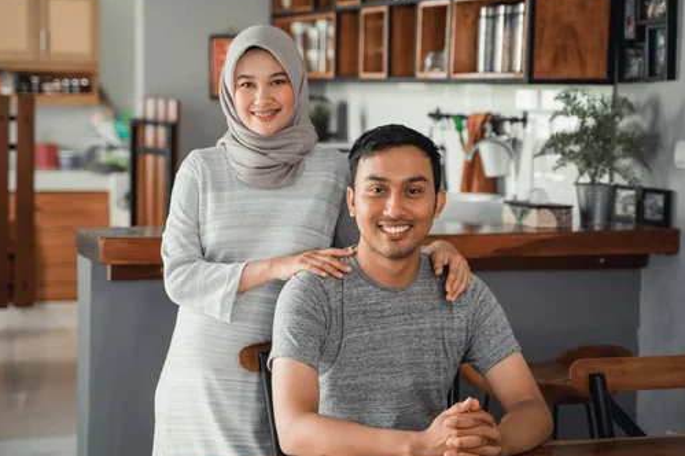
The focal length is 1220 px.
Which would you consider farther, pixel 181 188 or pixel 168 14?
pixel 168 14

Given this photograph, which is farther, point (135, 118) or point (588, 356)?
point (135, 118)

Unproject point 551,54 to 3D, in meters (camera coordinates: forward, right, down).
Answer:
(4.59, 0.78, -0.65)

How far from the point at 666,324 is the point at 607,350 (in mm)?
688

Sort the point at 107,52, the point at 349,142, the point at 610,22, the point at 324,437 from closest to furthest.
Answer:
1. the point at 324,437
2. the point at 610,22
3. the point at 349,142
4. the point at 107,52

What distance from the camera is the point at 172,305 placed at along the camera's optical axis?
3.65 metres

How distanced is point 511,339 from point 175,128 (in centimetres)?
475

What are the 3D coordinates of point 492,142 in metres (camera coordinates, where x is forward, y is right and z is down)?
(5.16, 0.63, -0.36)

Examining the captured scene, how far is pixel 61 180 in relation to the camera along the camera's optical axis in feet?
28.0

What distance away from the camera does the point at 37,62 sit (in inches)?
359

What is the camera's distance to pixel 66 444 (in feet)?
16.3

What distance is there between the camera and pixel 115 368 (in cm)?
362

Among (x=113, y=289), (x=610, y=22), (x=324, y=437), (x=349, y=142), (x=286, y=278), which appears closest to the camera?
(x=324, y=437)

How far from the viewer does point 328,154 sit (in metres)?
2.76

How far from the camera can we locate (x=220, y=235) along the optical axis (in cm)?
267

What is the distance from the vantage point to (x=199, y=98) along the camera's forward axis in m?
7.33

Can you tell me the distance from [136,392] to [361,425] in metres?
1.65

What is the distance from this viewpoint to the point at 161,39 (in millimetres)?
7227

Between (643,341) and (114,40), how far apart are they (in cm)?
636

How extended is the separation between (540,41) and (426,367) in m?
2.51

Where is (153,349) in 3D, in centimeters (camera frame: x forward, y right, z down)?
(366, -57, 37)

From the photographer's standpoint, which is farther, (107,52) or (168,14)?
(107,52)

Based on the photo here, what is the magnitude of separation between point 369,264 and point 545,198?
2.09 metres
